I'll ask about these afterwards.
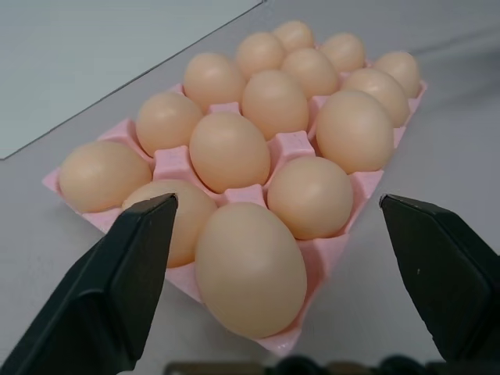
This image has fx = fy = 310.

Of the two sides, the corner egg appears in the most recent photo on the right.
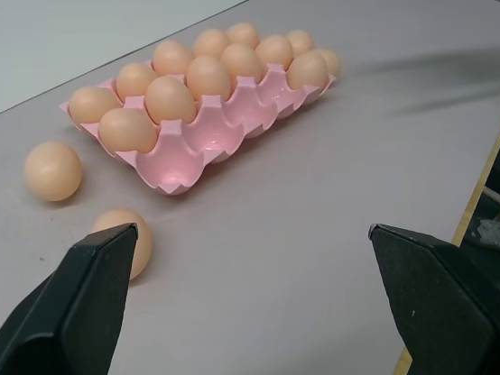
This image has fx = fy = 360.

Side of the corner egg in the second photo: left.
